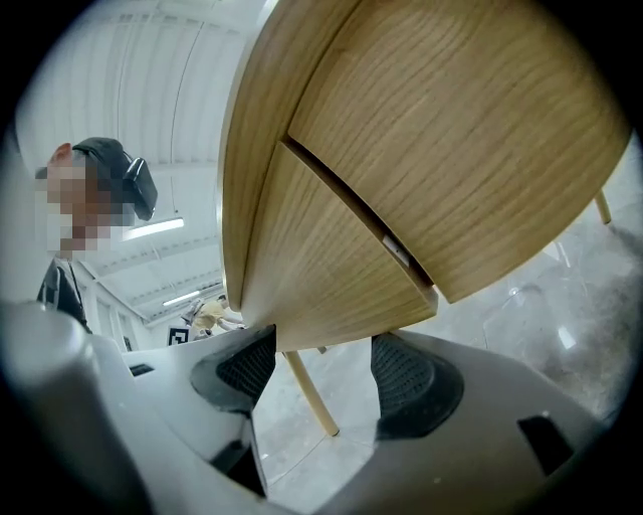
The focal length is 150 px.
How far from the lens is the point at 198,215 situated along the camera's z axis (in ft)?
8.073

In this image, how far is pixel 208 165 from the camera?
178.5 centimetres

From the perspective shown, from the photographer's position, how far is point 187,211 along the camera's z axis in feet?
7.265

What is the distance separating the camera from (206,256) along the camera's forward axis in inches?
139.52

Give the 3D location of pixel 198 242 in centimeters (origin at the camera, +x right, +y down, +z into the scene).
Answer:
(-283.5, -24.9, 292.1)

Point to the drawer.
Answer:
(323, 267)

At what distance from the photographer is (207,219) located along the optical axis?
2.702 metres

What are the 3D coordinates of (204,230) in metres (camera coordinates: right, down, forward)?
(-2.606, -0.508, 2.860)

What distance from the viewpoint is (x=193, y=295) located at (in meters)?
3.845

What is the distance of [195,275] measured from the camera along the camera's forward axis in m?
3.752

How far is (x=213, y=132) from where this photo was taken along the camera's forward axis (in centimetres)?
151.3

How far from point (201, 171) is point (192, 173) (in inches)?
5.50
